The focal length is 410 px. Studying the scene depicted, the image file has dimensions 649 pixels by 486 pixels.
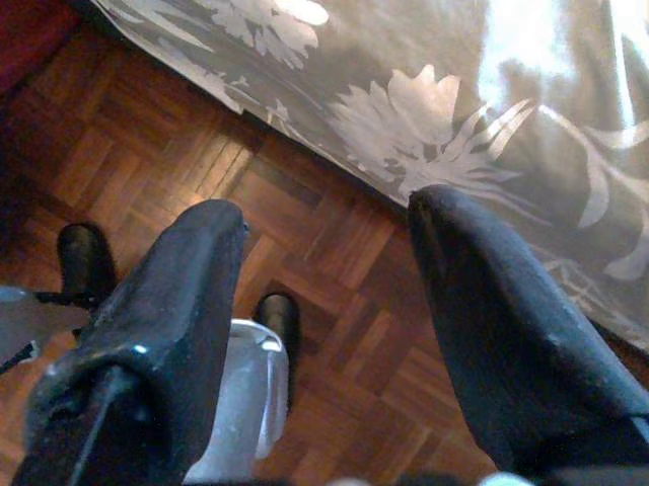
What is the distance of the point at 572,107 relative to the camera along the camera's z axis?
0.23 meters

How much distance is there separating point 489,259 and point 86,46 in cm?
75.2

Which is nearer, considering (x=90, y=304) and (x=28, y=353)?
(x=28, y=353)

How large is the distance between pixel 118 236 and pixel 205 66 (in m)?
0.35

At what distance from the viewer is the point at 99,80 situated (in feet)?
2.08

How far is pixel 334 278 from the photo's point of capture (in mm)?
656

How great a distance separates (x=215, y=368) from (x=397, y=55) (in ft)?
0.76

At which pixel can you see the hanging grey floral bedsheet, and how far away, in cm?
(486, 91), 24.3 cm

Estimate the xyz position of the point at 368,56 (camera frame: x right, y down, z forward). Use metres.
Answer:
(0.031, -0.117, 0.259)

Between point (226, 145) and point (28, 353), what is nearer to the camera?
point (28, 353)

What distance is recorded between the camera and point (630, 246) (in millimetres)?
288

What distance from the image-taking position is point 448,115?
0.27m

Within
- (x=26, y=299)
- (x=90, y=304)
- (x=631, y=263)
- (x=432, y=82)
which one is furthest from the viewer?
(x=90, y=304)

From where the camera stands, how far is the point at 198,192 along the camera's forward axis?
25.38 inches

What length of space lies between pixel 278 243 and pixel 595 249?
439 mm

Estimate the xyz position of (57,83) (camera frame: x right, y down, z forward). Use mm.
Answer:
(-410, -244, 634)

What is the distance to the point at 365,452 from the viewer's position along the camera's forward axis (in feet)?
2.17

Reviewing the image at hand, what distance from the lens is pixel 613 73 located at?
0.22m
